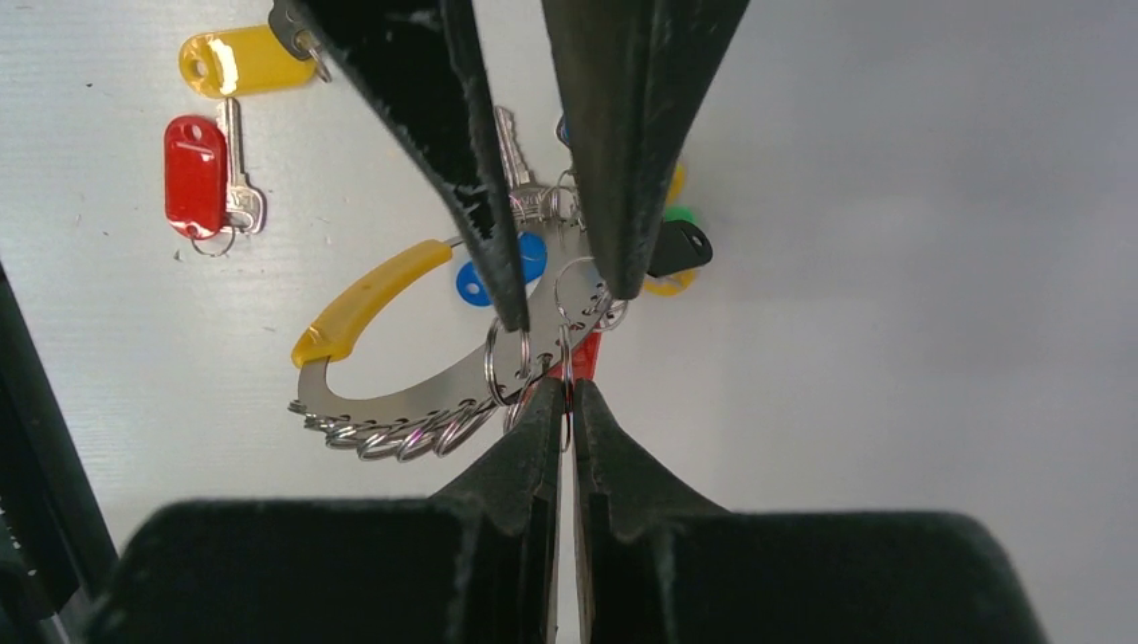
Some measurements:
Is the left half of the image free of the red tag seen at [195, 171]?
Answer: no
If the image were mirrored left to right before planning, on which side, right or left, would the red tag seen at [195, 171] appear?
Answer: right
